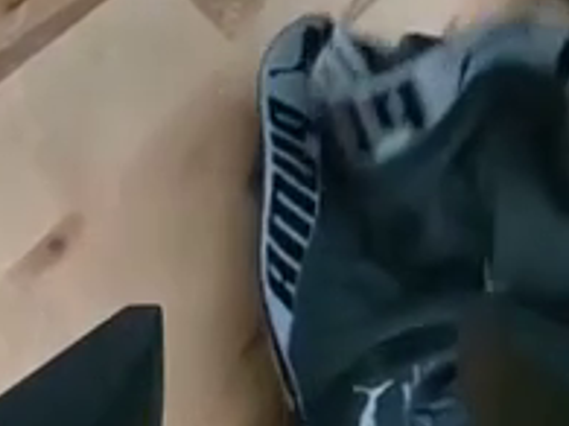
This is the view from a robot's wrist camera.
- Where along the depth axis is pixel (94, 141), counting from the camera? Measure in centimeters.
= 32.3
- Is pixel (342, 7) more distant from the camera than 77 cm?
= no
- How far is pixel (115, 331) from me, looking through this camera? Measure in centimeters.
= 9.7
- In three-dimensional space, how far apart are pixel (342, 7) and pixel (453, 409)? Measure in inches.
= 7.2
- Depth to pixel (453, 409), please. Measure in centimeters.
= 31.4
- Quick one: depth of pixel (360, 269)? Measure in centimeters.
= 30.6
